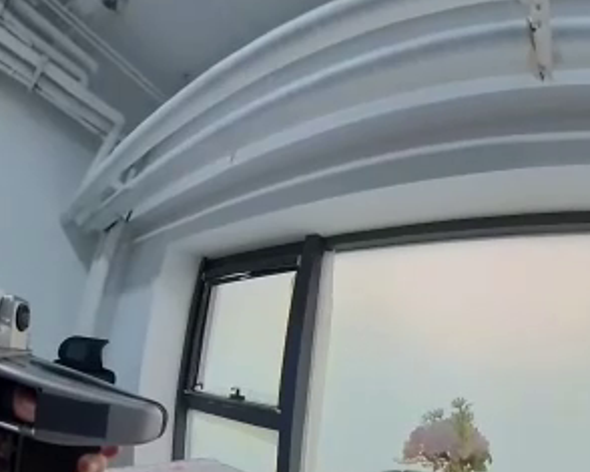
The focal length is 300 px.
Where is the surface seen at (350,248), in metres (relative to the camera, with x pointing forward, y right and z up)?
(1.516, 0.268, -0.054)

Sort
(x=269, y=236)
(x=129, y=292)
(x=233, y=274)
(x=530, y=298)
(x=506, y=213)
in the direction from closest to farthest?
1. (x=530, y=298)
2. (x=506, y=213)
3. (x=269, y=236)
4. (x=233, y=274)
5. (x=129, y=292)

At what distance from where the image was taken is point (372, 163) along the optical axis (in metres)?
1.226

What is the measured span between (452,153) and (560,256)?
0.588 metres

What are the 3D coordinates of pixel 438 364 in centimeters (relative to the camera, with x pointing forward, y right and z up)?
(99.9, 53.7, -48.4)

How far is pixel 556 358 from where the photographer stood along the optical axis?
723 mm

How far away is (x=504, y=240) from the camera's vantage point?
106.2cm

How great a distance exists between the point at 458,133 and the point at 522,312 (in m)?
0.724

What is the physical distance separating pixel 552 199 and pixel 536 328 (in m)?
0.498

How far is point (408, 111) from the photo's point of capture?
1.089 metres

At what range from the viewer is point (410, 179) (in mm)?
1070

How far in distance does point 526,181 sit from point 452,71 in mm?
438

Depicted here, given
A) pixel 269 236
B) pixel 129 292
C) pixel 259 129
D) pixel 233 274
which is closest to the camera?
pixel 259 129

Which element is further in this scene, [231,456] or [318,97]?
[231,456]

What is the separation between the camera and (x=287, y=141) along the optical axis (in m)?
1.367

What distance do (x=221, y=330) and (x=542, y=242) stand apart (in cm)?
181.6

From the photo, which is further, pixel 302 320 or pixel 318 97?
pixel 302 320

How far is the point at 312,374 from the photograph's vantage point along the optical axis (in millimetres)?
1330

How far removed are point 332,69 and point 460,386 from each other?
121.6 centimetres

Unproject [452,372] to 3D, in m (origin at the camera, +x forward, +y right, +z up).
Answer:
(0.948, 0.576, -0.502)

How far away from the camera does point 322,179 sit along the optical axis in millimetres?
1367

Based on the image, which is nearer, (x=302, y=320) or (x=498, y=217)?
(x=498, y=217)

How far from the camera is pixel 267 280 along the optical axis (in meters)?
1.780
